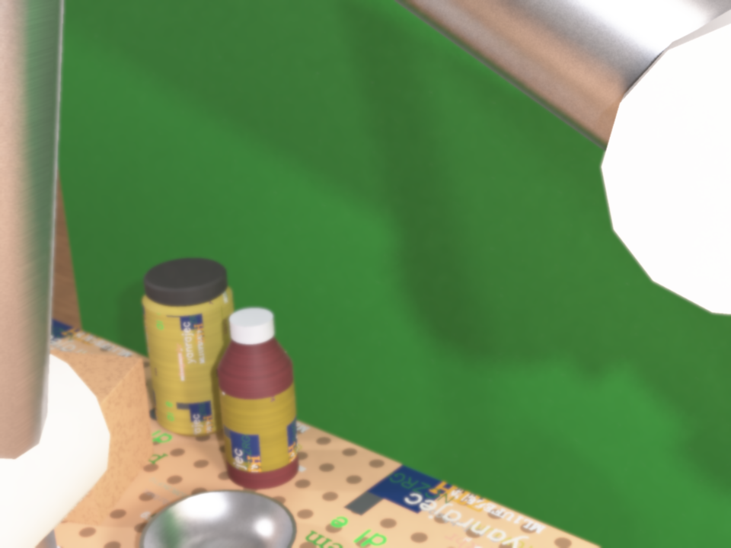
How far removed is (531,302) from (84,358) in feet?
1.129

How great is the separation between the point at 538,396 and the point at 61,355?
0.376m

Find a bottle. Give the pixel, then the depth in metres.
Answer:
(257,404), 0.779 metres

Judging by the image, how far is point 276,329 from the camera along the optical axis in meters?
1.099

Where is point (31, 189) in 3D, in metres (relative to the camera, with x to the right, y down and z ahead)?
(-0.135, -0.034, 0.458)

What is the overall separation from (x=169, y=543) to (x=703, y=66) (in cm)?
51.3

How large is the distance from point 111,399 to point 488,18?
0.492 meters

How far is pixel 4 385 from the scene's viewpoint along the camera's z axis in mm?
490

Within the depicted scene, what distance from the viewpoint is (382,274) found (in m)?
0.982

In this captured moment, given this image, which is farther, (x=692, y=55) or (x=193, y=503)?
(x=193, y=503)

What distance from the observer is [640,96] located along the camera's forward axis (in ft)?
1.166

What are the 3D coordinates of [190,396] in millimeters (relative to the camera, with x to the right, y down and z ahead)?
(-132, 92, 855)

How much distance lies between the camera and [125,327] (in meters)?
1.268

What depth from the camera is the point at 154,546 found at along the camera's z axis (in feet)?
2.373

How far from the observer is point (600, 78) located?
14.47 inches

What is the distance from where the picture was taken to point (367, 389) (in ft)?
3.423

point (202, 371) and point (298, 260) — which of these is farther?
point (298, 260)

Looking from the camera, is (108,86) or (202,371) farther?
(108,86)
